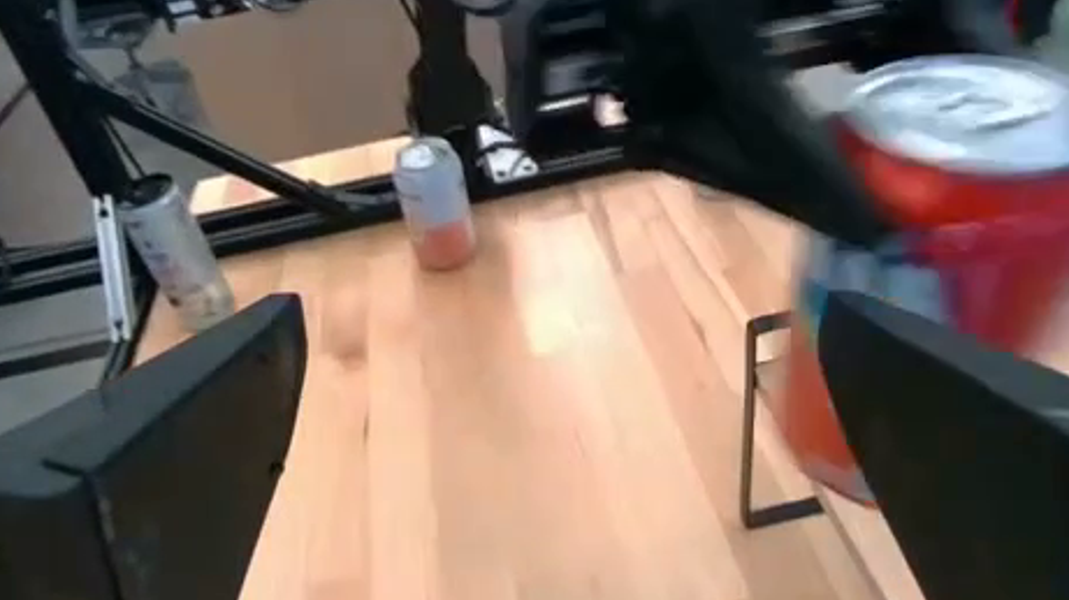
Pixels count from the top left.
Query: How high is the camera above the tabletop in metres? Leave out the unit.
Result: 0.473
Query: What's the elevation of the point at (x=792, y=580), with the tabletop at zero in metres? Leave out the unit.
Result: 0.000
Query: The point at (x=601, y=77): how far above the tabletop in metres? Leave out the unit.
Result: 0.376
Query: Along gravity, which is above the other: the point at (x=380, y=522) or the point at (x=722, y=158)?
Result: point at (x=722, y=158)
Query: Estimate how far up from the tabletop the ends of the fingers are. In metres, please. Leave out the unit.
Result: 0.394
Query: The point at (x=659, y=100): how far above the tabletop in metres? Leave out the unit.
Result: 0.370
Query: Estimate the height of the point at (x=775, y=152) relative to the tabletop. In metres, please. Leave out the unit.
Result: 0.367
